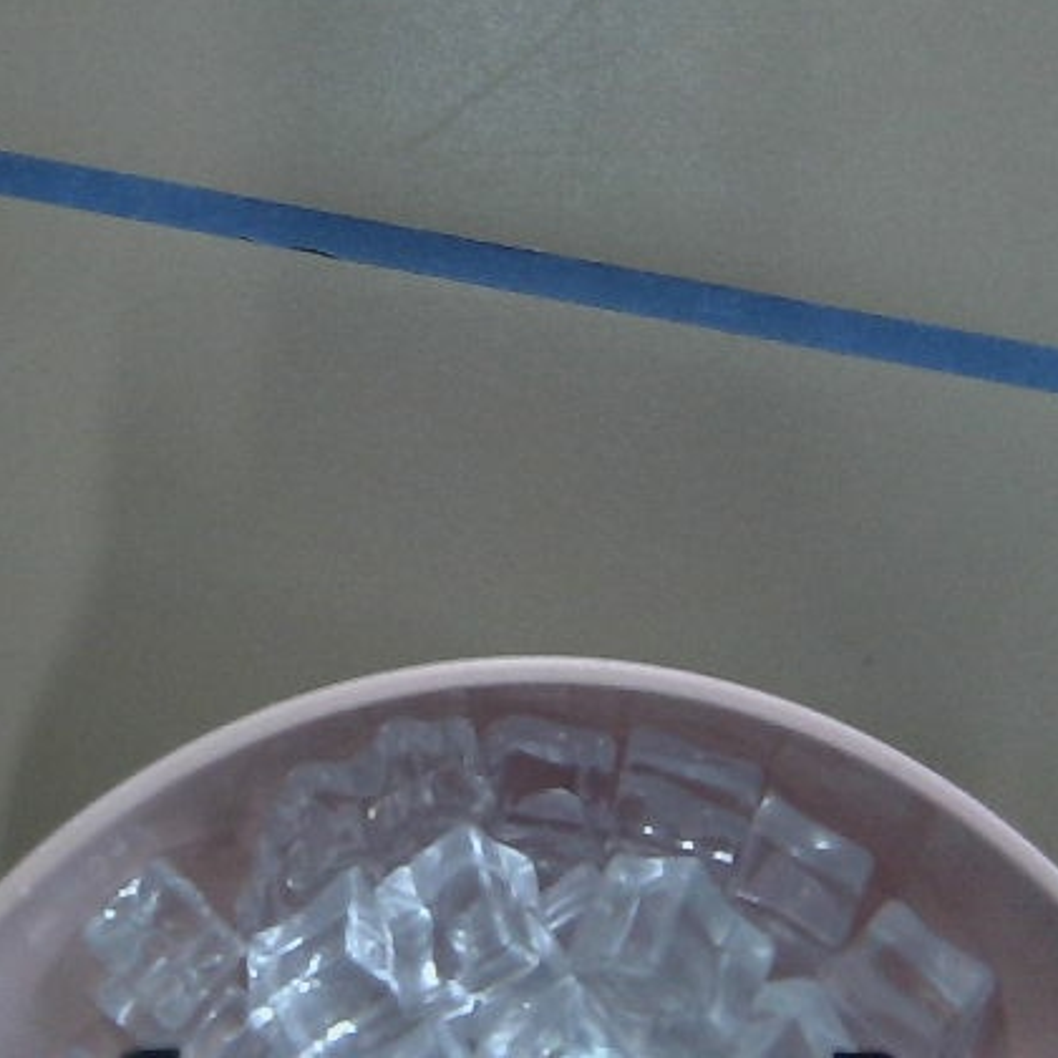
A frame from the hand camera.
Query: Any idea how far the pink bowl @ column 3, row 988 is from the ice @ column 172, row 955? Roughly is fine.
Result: I'd say 0.03 metres.
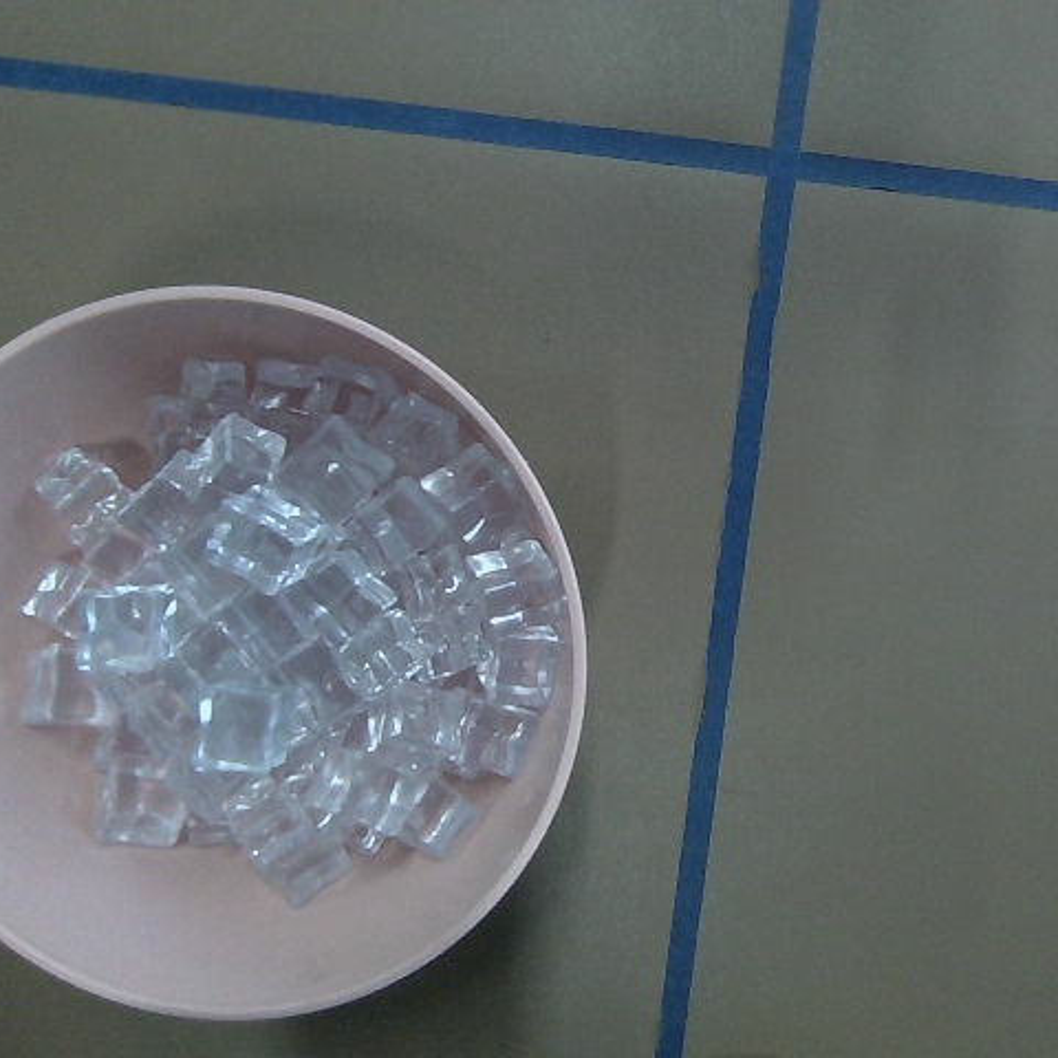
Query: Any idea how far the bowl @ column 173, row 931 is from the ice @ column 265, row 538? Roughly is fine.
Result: I'd say 0.13 metres.
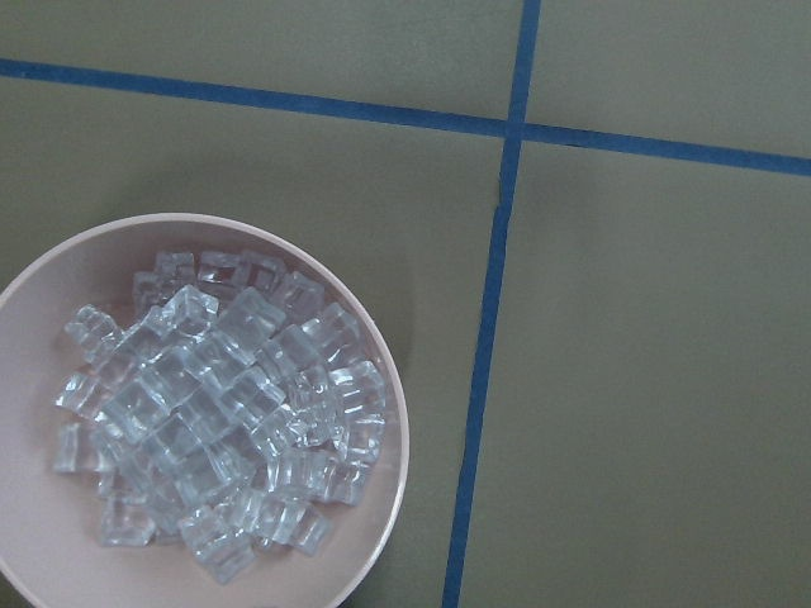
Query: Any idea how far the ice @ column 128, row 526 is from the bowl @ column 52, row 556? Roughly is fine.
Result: I'd say 0.04 metres.
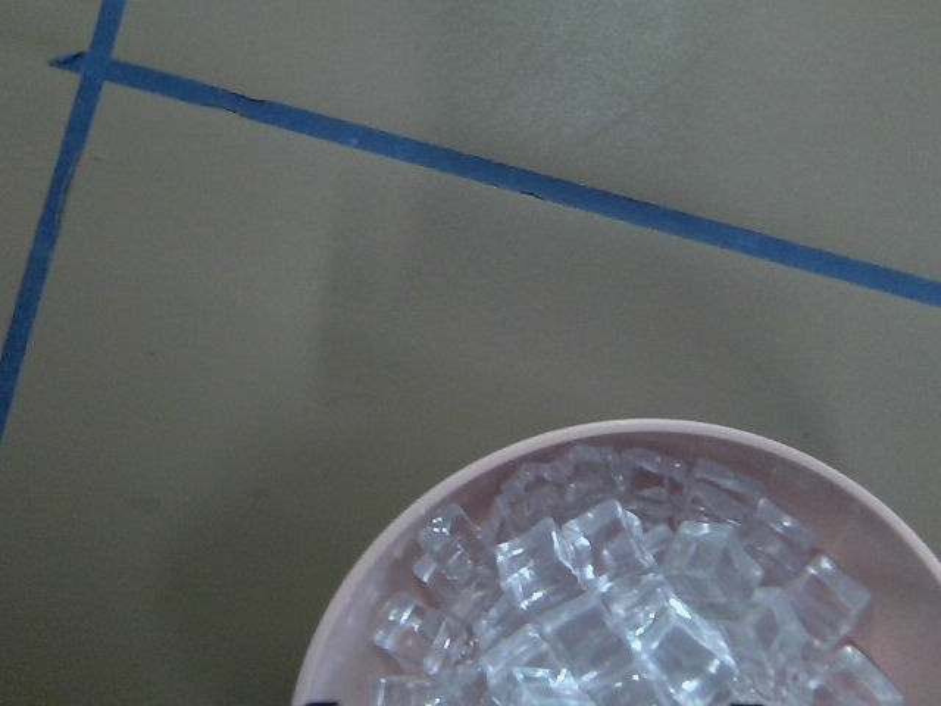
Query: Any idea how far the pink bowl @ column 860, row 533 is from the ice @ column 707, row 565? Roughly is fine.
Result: I'd say 0.05 metres.
